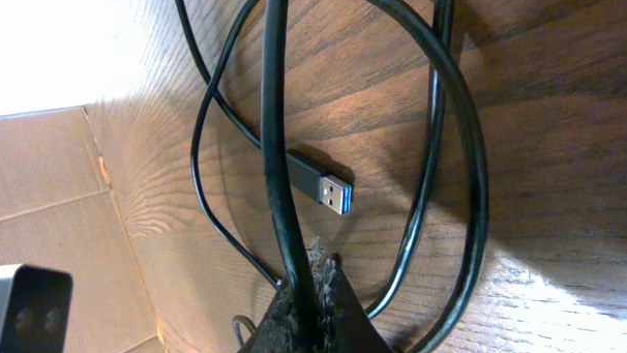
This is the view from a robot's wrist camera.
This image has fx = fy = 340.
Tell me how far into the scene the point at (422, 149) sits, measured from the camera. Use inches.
4.0
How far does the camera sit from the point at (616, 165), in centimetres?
6.7
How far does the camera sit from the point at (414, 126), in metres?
0.101
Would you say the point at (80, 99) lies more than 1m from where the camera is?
no
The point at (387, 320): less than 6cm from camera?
no
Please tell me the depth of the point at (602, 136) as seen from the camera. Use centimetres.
6.8
